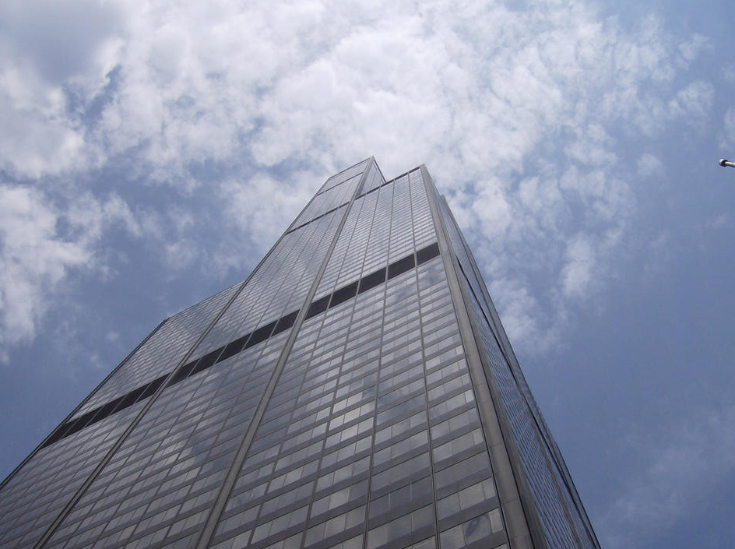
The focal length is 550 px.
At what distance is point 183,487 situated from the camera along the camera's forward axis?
48.3m

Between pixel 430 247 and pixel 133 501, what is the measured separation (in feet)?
159

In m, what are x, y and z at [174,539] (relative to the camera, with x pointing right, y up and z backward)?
(-14.39, -19.83, -41.08)

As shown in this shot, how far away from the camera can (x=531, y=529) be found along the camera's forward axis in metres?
28.2

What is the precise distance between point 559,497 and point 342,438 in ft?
97.1

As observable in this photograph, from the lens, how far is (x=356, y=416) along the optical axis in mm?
44317

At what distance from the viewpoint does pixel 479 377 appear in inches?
1631

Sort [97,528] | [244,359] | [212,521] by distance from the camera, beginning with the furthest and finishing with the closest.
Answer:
[244,359] → [97,528] → [212,521]

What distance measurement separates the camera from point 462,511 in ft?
97.1

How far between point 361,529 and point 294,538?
5128 mm

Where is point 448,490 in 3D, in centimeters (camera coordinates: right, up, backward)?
(467, -1241, -3142)

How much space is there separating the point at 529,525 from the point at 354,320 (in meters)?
40.0

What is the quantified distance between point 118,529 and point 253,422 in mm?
13980

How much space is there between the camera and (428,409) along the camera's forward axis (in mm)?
40239

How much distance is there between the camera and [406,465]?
35.2 m

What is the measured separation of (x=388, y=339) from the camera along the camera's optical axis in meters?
56.0

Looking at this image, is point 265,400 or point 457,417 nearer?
point 457,417

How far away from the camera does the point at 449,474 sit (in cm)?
3259

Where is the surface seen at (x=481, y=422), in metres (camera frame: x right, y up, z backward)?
(7.50, -9.76, -35.93)

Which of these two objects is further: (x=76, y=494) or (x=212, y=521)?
(x=76, y=494)

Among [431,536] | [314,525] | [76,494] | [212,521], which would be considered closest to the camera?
[431,536]

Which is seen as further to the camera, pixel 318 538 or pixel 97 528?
pixel 97 528

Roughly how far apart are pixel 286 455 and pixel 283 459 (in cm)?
41
